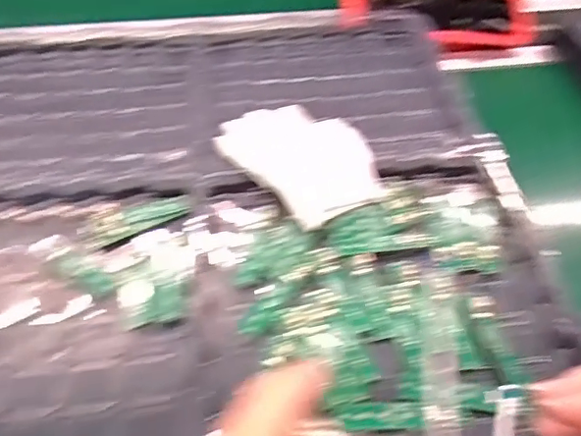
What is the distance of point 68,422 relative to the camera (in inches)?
14.26

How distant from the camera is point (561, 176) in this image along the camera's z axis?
0.670 metres

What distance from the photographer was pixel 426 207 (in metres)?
0.495

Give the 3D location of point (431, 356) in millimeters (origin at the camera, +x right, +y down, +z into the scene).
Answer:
(102, 100, 399)

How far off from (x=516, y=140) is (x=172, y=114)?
0.439 meters

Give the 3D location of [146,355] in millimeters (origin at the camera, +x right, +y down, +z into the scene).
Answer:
(-103, 99, 399)

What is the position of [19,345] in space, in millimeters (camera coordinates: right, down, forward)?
(-201, 94, 413)

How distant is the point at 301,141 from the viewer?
532mm

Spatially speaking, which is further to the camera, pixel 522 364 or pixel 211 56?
pixel 211 56

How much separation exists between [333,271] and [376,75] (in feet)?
0.904

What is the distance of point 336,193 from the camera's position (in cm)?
48.5

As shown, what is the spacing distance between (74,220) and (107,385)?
162 mm

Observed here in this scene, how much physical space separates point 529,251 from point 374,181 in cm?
14.3

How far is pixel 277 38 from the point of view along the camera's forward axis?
2.250 ft

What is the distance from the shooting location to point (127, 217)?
482 mm

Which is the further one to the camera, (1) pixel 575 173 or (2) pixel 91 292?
(1) pixel 575 173

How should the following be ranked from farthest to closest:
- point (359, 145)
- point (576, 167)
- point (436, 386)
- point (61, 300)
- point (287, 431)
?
1. point (576, 167)
2. point (359, 145)
3. point (61, 300)
4. point (436, 386)
5. point (287, 431)

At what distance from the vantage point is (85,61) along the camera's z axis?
660 millimetres

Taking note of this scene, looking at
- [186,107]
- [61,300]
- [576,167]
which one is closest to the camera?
[61,300]

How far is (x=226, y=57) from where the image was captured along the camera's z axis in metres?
0.657

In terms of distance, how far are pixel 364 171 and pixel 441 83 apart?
167 millimetres

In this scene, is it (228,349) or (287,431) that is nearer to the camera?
(287,431)

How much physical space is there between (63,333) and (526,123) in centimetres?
59.1
